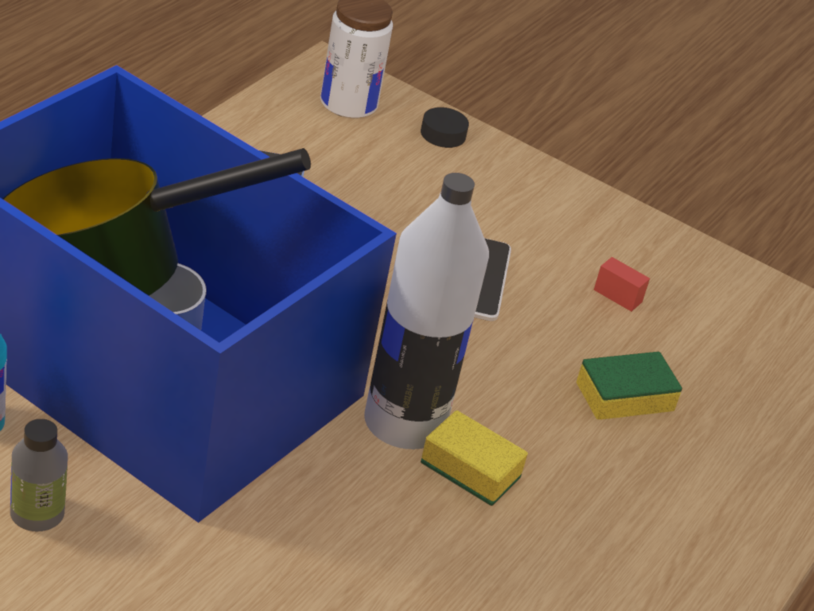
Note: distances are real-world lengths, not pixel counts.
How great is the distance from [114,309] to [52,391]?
0.171m

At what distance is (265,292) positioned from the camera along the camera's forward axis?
6.177ft

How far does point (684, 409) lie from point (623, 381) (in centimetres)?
8.6

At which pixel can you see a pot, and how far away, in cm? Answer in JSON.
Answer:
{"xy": [142, 226], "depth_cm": 174.1}

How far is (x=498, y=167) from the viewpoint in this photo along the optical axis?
2242 mm

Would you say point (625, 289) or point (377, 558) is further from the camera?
point (625, 289)

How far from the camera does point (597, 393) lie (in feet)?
6.227

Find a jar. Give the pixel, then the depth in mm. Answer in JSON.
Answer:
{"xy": [356, 57], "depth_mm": 2207}

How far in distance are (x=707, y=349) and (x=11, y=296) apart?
79.4 cm

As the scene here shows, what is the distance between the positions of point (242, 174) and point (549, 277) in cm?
50.6

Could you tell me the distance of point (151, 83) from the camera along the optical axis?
345.9cm

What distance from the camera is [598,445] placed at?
6.159 feet

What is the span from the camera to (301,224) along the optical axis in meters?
1.801

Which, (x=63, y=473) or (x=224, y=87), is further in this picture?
(x=224, y=87)

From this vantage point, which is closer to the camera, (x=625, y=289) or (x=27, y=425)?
(x=27, y=425)

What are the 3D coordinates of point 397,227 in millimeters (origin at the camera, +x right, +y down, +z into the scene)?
(-11, -94, 2112)

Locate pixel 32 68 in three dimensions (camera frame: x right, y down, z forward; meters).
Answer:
(-0.727, -0.459, 3.432)

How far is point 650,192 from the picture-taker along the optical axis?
3454 millimetres

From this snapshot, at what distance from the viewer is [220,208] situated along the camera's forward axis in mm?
1867
